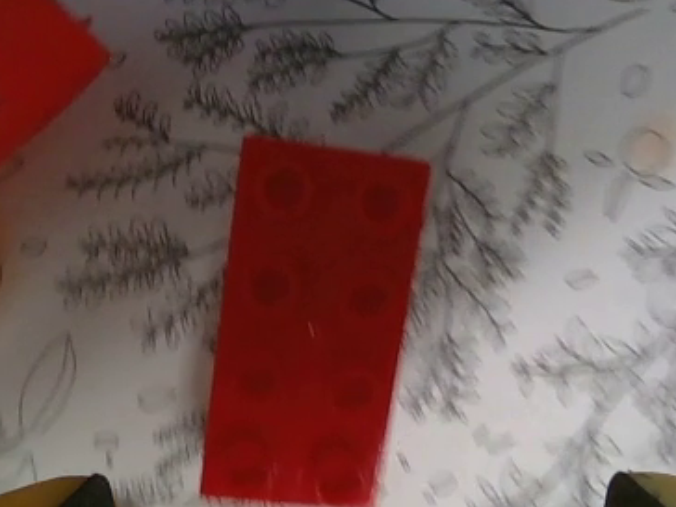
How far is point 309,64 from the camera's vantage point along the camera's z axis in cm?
13.3

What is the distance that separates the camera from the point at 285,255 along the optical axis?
119 millimetres

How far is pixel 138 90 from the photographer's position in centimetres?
13.2

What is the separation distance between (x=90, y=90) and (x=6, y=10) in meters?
0.039

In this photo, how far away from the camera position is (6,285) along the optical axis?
0.136m

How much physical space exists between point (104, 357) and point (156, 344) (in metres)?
0.010

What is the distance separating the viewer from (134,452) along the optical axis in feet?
0.469

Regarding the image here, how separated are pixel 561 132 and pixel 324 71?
47 mm

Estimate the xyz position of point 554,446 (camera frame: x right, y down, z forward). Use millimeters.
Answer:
(45, 40, 149)

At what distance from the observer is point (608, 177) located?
14.1 centimetres

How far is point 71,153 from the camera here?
133mm

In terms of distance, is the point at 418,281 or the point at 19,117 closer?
the point at 19,117

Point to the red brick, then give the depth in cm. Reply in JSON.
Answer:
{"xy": [314, 348], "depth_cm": 12.2}

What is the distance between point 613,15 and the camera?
5.35 inches

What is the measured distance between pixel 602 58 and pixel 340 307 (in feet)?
0.230

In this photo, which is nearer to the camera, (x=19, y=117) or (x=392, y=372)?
(x=19, y=117)

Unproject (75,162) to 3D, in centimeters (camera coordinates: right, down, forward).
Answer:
(-4.8, -1.7, 13.3)
